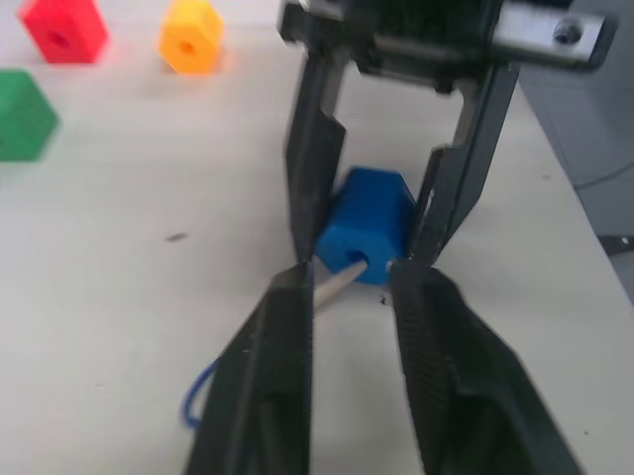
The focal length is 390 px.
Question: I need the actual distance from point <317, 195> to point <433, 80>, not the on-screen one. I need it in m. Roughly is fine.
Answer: The 3D distance between point <317, 195> and point <433, 80> comes to 0.05m.

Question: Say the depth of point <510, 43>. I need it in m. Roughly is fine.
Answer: Seen from the camera, point <510, 43> lies at a depth of 0.10m.

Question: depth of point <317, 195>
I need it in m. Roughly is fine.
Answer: The depth of point <317, 195> is 0.12m.

